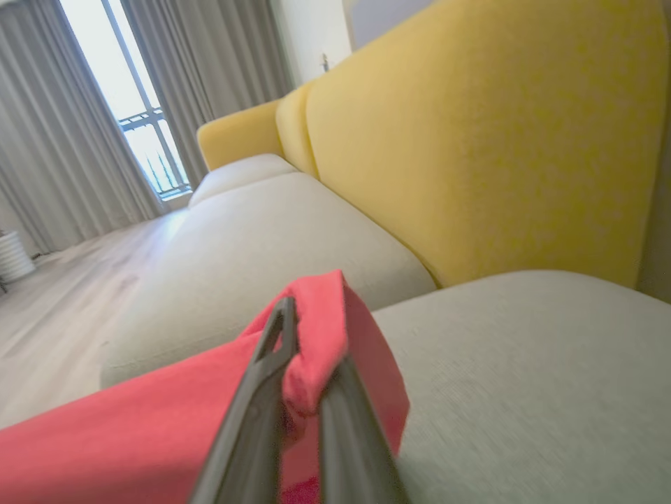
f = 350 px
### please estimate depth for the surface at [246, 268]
23.6 inches

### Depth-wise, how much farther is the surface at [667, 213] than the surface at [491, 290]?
5.2 inches

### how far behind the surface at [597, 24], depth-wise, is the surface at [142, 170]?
109.3 inches

